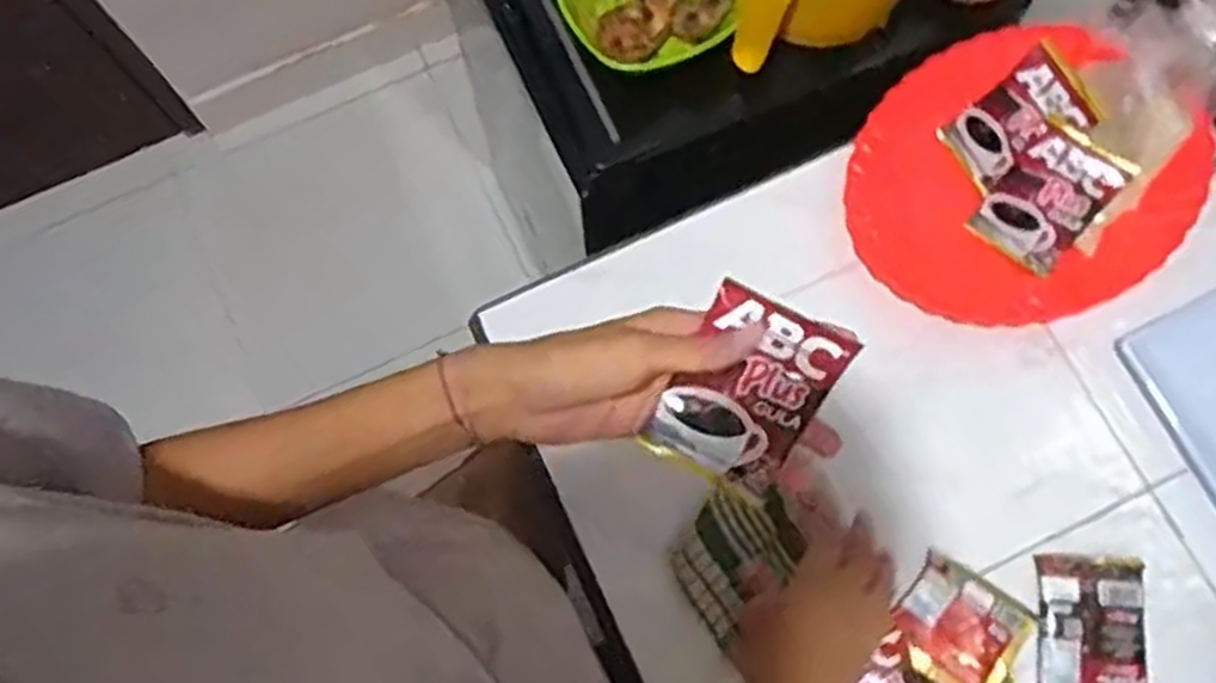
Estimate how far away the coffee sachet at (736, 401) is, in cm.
47.6
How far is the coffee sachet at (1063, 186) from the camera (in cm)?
71.4
